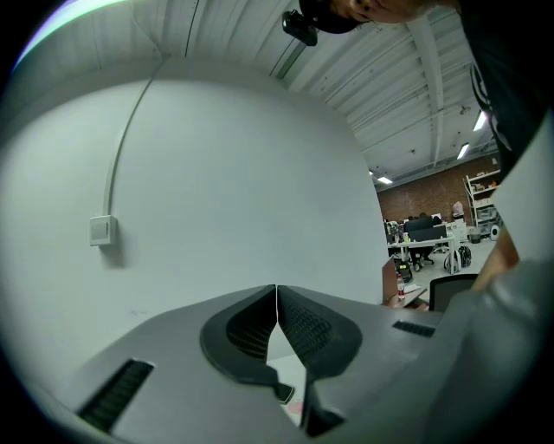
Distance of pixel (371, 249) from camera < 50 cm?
Nope

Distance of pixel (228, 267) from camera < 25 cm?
Nope

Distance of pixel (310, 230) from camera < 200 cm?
Yep

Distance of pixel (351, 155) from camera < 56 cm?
Nope

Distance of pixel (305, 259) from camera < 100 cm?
Yep

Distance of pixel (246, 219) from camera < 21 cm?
Nope

